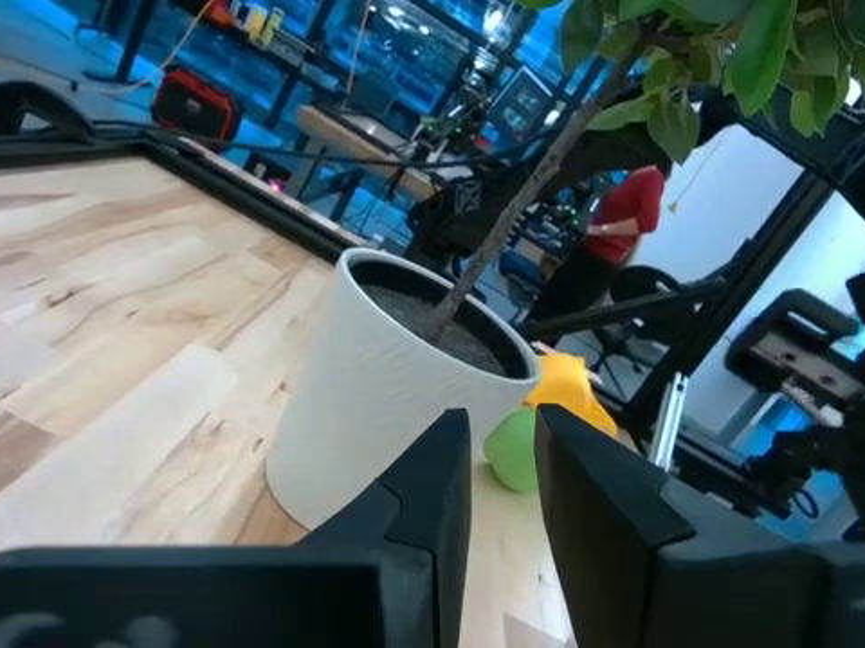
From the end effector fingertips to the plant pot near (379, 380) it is 181 mm.
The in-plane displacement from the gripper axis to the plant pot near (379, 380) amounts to 44 mm left and 65 mm down.
